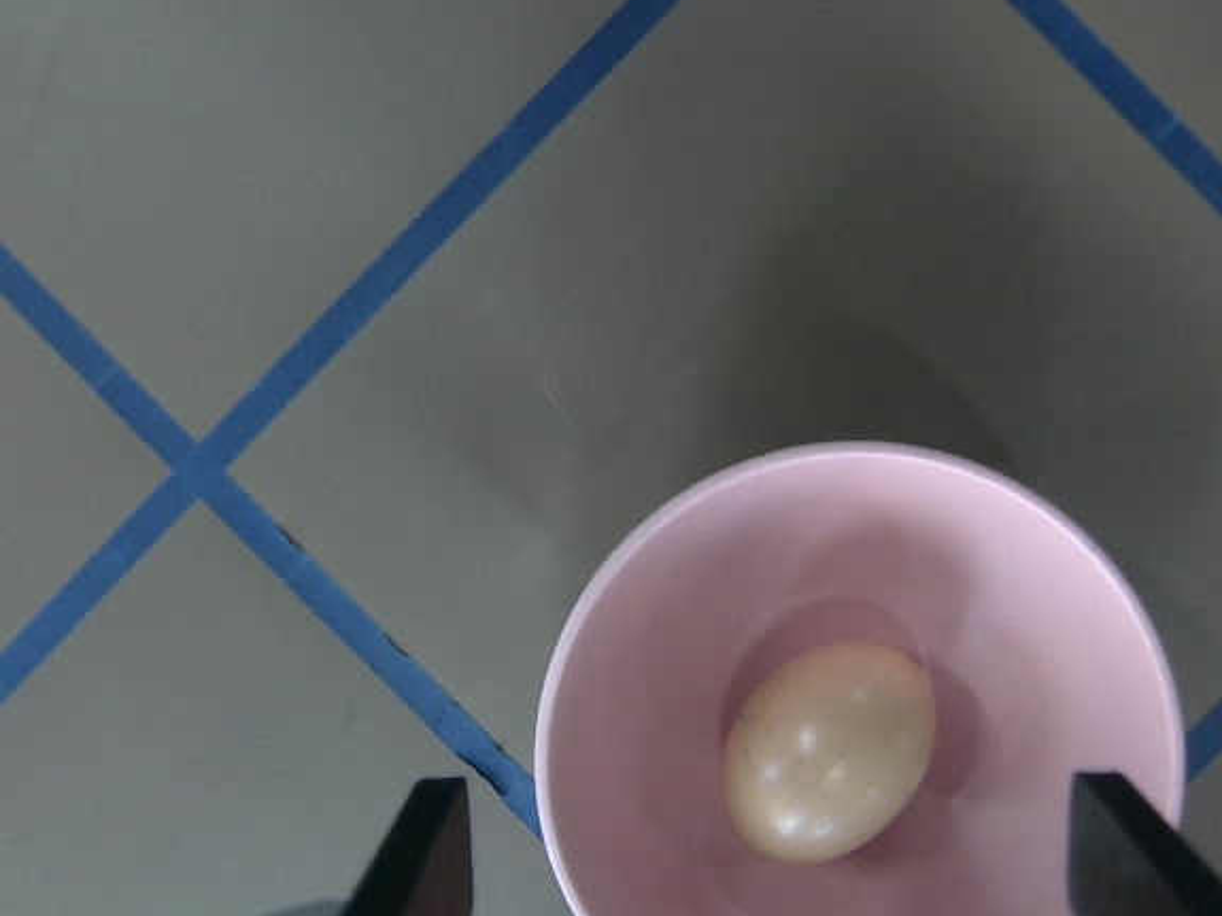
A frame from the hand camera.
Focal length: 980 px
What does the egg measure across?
49 mm
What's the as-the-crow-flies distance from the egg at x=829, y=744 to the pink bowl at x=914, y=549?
51 mm
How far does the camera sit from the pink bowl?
239 mm
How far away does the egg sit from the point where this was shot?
226 mm
